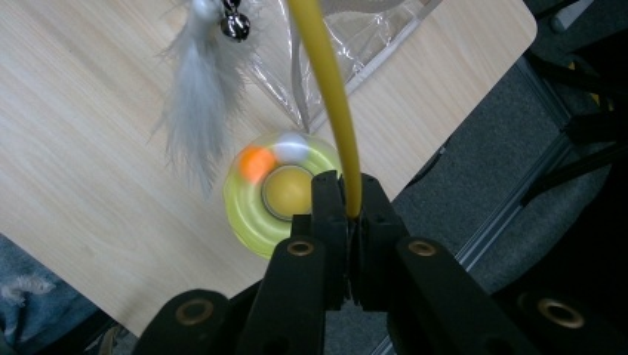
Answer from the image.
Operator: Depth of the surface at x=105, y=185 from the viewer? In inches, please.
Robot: 11.9 in
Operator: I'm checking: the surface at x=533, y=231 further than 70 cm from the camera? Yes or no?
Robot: yes
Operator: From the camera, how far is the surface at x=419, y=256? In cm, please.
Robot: 6.8 cm
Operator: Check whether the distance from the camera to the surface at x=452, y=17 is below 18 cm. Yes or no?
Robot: no
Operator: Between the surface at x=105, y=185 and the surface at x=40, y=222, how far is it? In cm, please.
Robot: 6.3 cm
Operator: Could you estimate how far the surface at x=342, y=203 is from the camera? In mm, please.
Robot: 90 mm
